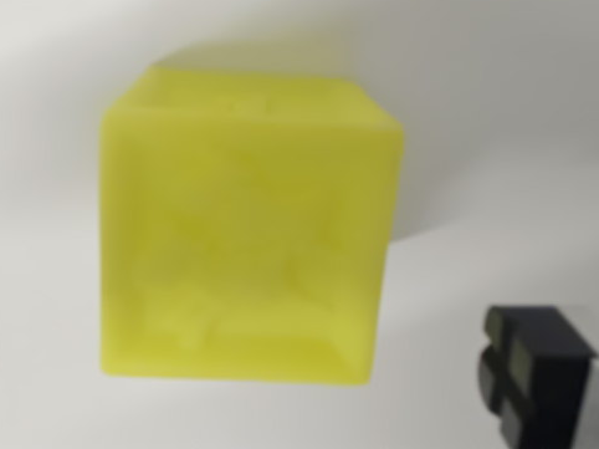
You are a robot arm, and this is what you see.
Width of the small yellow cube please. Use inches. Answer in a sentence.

It measures about 2.1in.

